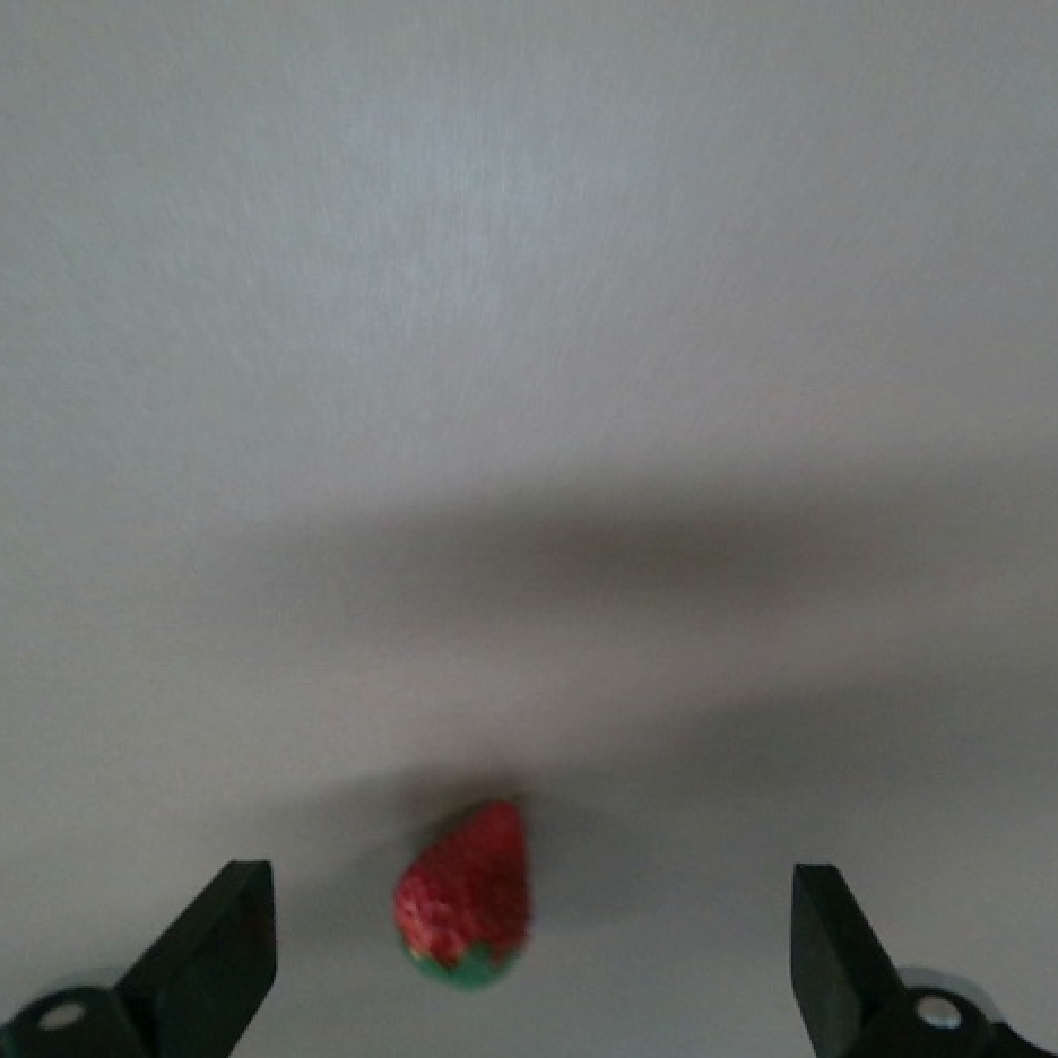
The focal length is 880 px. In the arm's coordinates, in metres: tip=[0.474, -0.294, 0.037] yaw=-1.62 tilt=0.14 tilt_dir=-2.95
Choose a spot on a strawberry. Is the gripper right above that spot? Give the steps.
Strawberry: at (460, 903)
Where the gripper would land: (539, 776)
Error right in the picture: about -0.016 m
Error up in the picture: about -0.013 m
Picture right, in the arm's axes = (cos(yaw), sin(yaw)) = (cos(-1.62), sin(-1.62)) = (-0.049, -0.999)
Picture up, in the arm's axes = (-sin(yaw), cos(yaw)) = (0.999, -0.049)
Move = error right * picture right + error up * picture up = -0.016 * (-0.049, -0.999) + (-0.013) * (0.999, -0.049) = (-0.012, 0.017) m
New position = tip + move = (0.474, -0.294) + (-0.012, 0.017) = (0.462, -0.277) m
Distance to move = sqrt((-0.012)^2 + 0.017^2) = 0.021 m
Lined up (within 0.02 m)? 0.021 >= 0.02, so no
